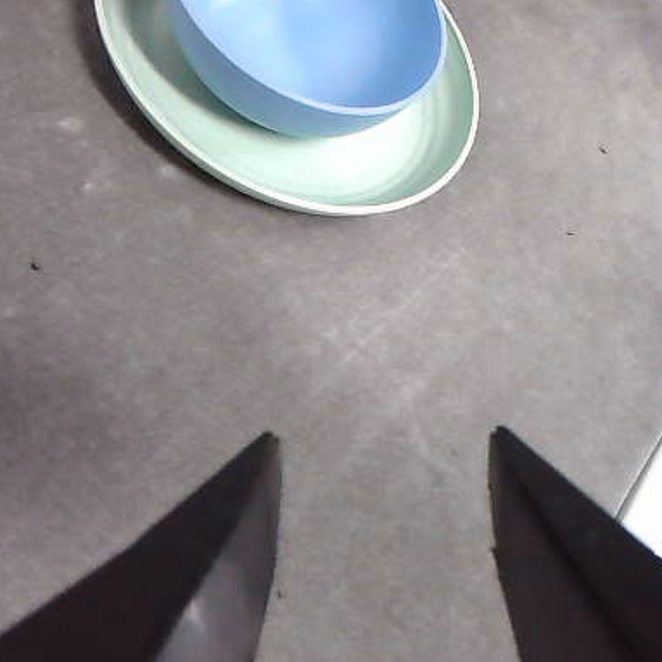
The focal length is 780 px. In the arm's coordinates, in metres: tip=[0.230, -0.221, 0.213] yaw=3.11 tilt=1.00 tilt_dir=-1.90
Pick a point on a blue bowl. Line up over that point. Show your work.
Blue bowl: pixel (308, 18)
Going straight down, the gripper lands at: (167, 633)
Offset right in the picture ≈ 0.026 m
Offset up in the picture ≈ 0.299 m
Picture right, in the arm's axes = (cos(yaw), sin(yaw)) = (cos(3.11), sin(3.11)) = (-1.000, 0.032)
Picture up, in the arm's axes = (-sin(yaw), cos(yaw)) = (-0.032, -1.000)
Move = offset right × picture right + offset up × picture up = 0.026 × (-1.000, 0.032) + 0.299 × (-0.032, -1.000) = (-0.036, -0.298) m
Target = tip + move = (0.230, -0.221) + (-0.036, -0.298) = (0.194, -0.519) m
Length of the move = √((-0.036)² + (-0.298)²) = 0.300 m
Lined up before moving (within 0.02 m)? 0.300 ≥ 0.02, so no
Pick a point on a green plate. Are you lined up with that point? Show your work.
Green plate: pixel (393, 165)
Going straight down, the gripper lands at: (167, 633)
Offset right in the picture ≈ 0.080 m
Offset up in the picture ≈ 0.225 m
Picture right, in the arm's axes = (cos(yaw), sin(yaw)) = (cos(3.11), sin(3.11)) = (-1.000, 0.032)
Picture up, in the arm's axes = (-sin(yaw), cos(yaw)) = (-0.032, -1.000)
Move = offset right × picture right + offset up × picture up = 0.080 × (-1.000, 0.032) + 0.225 × (-0.032, -1.000) = (-0.087, -0.222) m
Target = tip + move = (0.230, -0.221) + (-0.087, -0.222) = (0.143, -0.443) m
Length of the move = √((-0.087)² + (-0.222)²) = 0.238 m
Lined up (within 0.02 m)? 0.238 ≥ 0.02, so no
